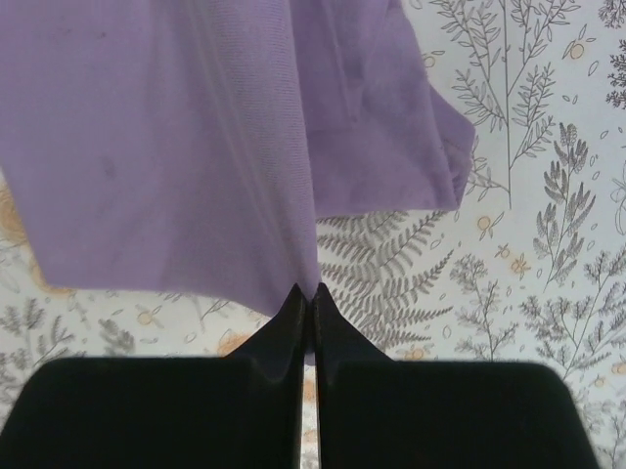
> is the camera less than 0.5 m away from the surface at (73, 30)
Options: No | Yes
Yes
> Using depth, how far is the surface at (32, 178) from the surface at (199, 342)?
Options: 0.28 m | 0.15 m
0.15 m
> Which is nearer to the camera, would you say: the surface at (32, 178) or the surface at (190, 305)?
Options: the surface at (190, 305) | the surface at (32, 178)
the surface at (32, 178)
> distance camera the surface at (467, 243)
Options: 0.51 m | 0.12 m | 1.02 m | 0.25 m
0.25 m
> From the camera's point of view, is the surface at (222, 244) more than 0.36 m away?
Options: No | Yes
No
